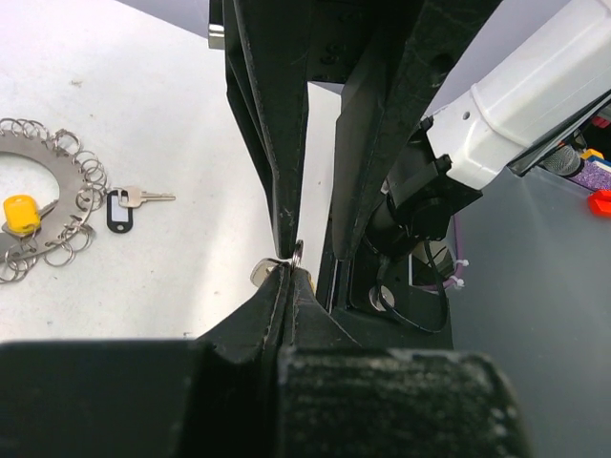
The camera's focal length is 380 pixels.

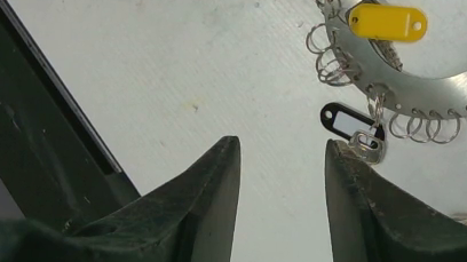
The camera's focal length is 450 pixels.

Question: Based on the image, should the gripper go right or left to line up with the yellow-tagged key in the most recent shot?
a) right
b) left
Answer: a

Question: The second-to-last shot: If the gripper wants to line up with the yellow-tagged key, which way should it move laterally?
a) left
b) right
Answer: a

